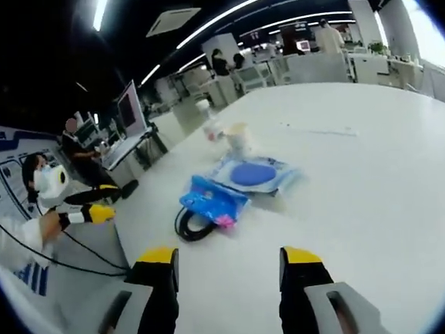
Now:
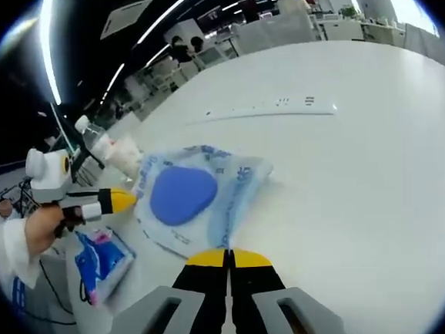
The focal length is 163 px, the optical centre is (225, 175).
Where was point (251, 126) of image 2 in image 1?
[318, 136]
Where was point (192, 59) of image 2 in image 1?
[230, 73]
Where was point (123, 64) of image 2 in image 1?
[158, 65]
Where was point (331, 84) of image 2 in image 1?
[357, 120]
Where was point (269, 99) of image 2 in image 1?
[325, 124]
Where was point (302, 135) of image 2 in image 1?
[345, 143]
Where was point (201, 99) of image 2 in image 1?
[271, 114]
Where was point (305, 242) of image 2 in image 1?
[352, 176]
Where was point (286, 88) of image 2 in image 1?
[333, 119]
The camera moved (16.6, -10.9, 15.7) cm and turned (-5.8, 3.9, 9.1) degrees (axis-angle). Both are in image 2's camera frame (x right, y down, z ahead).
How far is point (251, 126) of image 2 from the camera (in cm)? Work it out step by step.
Same point in image 1: (318, 136)
Lens distortion: too large to triangulate
Depth ≈ 22.1 cm
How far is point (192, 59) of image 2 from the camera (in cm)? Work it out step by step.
Same point in image 1: (230, 73)
Lens distortion: too large to triangulate
Depth ≈ 278.2 cm
